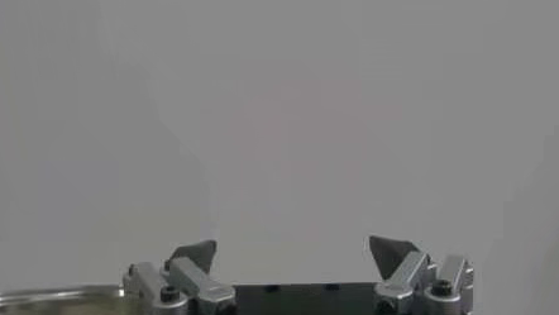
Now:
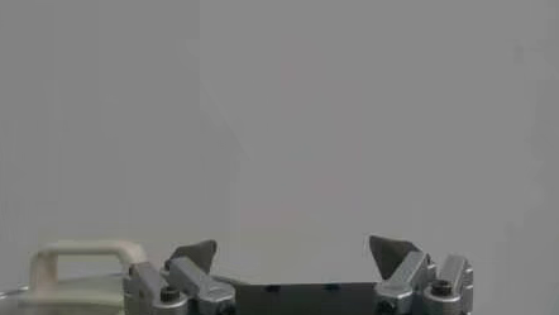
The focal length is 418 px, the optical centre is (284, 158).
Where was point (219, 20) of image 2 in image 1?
[201, 44]
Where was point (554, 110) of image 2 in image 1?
[502, 141]
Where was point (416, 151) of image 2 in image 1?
[380, 174]
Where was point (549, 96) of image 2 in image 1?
[497, 129]
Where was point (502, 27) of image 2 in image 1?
[454, 65]
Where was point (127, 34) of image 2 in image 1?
[111, 52]
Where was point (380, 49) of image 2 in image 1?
[347, 79]
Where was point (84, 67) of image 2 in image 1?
[66, 80]
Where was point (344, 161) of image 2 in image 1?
[314, 182]
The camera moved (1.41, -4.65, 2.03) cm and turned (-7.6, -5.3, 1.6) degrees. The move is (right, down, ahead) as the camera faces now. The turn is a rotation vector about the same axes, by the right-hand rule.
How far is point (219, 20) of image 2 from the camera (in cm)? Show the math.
In image 1: (201, 44)
Lens distortion: small
Without the rotation = (201, 44) rotated by (7.6, 5.3, -1.6) degrees = (234, -14)
Disparity in y = -14 - 20 = -34 px
Pixels from centre = -14 - 158 = -172 px
Depth = (focal length × move down - pixels from centre × move ahead) / disparity = (418 × (-4.65) - (-172) × 2.03) / (-34) = (-1943.7 - (-349.16)) / (-34) = -1594.54 / (-34) = 46.9 cm
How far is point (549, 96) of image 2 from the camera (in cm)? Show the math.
In image 1: (497, 129)
Lens distortion: small
Without the rotation = (497, 129) rotated by (7.6, 5.3, -1.6) degrees = (551, 62)
Disparity in y = 62 - 96 = -34 px
Pixels from centre = 62 - 158 = -96 px
Depth = (focal length × move down - pixels from centre × move ahead) / disparity = (418 × (-4.65) - (-96) × 2.03) / (-34) = (-1943.7 - (-194.88)) / (-34) = -1748.82 / (-34) = 51.4 cm
